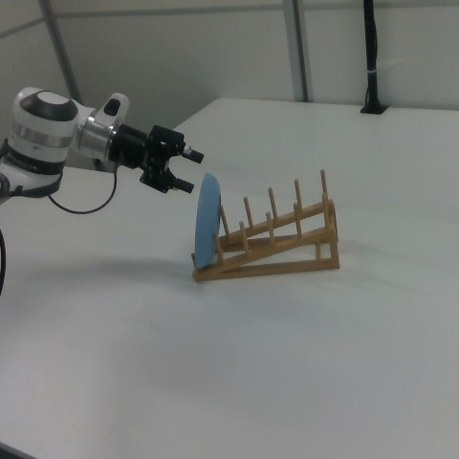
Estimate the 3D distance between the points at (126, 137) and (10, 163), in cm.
20.4
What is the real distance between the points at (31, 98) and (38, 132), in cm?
6.3
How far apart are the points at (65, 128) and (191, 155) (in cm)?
22.3
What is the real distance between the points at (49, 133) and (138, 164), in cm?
19.2
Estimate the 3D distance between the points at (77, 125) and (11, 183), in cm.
17.1
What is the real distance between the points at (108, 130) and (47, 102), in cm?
12.1
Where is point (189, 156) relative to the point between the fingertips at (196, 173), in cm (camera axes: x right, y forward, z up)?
-0.5, -4.6, 2.8
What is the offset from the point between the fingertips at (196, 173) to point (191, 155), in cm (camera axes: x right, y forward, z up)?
-0.2, -4.6, 3.0
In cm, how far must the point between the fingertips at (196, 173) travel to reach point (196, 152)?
5.5
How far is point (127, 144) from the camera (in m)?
1.07
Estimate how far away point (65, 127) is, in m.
0.99
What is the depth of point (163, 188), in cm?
116.4
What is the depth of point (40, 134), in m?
0.97
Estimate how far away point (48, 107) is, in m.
0.97
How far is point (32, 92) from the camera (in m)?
1.05
